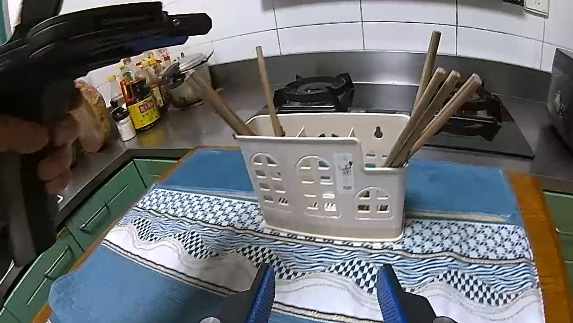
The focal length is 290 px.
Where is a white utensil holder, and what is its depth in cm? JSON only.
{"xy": [320, 179], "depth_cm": 31.0}
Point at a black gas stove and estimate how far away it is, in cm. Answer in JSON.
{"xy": [482, 125], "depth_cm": 62.7}
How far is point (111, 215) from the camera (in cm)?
76.7
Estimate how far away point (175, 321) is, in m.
0.283
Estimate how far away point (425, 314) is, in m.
0.086
